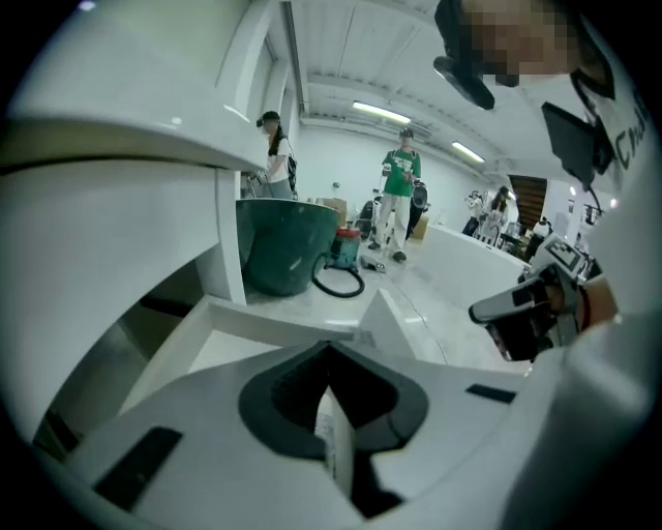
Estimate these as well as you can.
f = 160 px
Looking at this photo, what's the depth of the surface at 361,219?
The distance between the camera and the surface at 361,219 comes out to 2.71m.
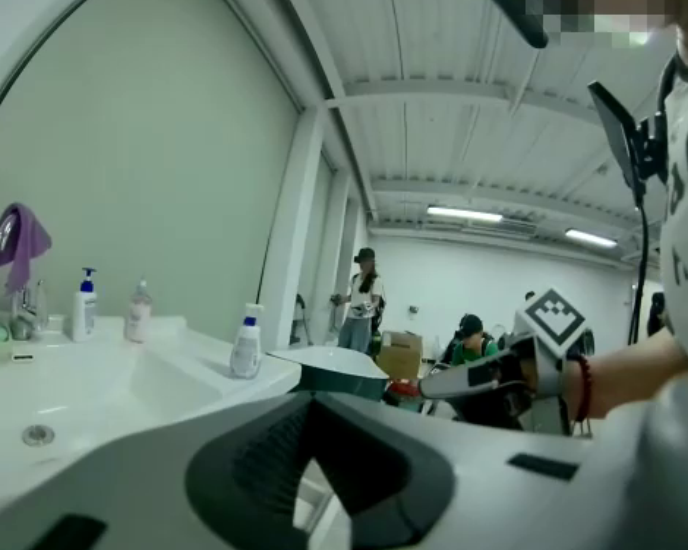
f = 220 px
Looking at this photo, what's the depth of the surface at 138,395?
The distance between the camera and the surface at 138,395 comes out to 0.34m.
